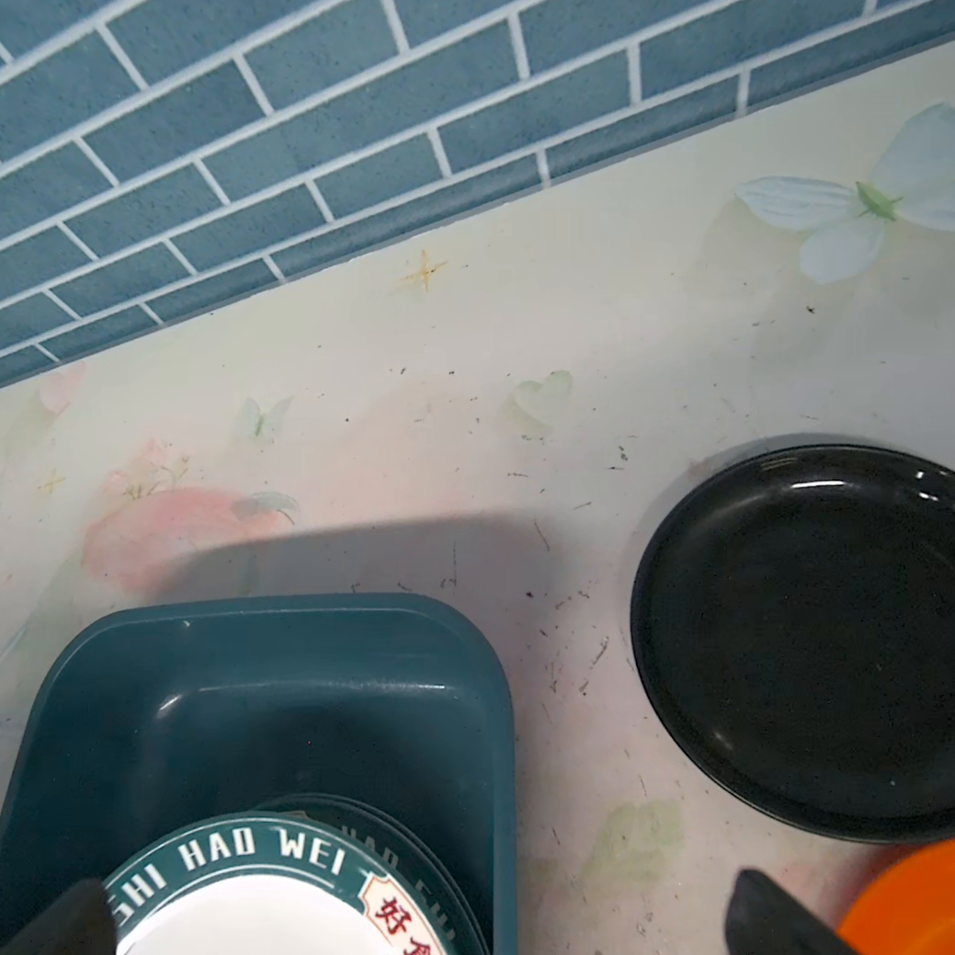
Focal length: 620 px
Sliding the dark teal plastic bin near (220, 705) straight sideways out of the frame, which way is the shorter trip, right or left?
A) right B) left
B
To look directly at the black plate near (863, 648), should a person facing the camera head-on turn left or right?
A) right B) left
B
